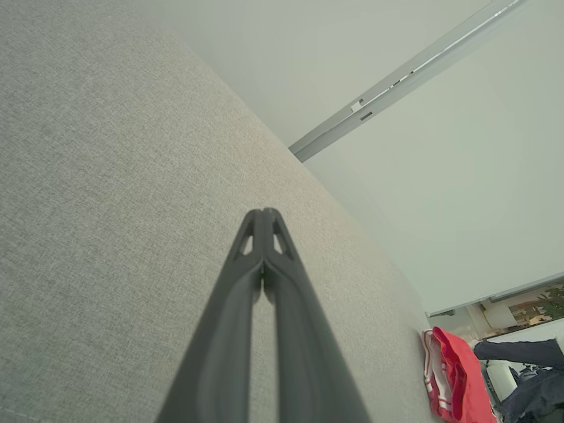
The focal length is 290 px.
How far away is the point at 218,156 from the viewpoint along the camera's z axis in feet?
1.08

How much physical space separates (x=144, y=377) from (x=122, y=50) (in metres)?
0.31

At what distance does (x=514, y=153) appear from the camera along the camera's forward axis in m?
0.88

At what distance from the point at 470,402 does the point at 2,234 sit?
658 mm

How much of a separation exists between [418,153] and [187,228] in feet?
2.71

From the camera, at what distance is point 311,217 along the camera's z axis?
449 millimetres

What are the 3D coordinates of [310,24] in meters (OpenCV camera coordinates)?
(0.068, -0.436, 0.662)

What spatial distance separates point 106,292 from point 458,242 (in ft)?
3.97

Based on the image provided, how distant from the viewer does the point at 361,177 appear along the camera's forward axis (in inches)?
37.56

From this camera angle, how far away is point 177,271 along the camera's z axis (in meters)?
0.22

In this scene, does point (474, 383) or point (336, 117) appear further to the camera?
point (336, 117)

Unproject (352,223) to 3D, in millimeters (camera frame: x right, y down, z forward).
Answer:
(147, 25, 618)

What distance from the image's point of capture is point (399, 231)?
1.10 meters

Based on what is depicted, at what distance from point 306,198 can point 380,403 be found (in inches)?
11.55

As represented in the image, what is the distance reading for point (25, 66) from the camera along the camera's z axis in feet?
0.62

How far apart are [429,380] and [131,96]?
0.62m

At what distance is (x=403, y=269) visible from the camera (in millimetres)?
1239

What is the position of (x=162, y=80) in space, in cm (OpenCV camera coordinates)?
(-13.7, -15.3, 31.4)

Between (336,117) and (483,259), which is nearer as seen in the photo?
(336,117)

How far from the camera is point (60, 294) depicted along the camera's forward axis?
0.16 m

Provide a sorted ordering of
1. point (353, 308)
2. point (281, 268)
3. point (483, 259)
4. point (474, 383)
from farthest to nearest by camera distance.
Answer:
point (483, 259)
point (474, 383)
point (353, 308)
point (281, 268)

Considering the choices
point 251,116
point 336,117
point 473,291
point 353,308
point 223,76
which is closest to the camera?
point 353,308

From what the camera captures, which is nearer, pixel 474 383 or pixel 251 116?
pixel 251 116
